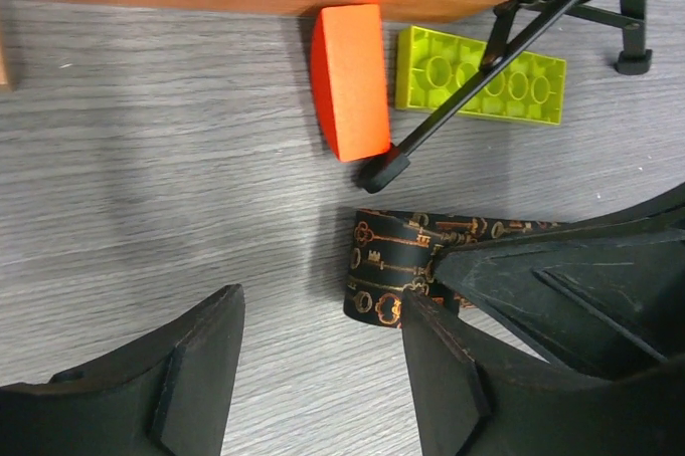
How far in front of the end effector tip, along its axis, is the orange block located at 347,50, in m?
About 0.072 m
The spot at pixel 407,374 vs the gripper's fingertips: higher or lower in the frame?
Lower
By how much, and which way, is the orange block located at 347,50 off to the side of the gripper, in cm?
1.0 cm to the right
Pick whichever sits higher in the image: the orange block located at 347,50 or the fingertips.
The orange block located at 347,50
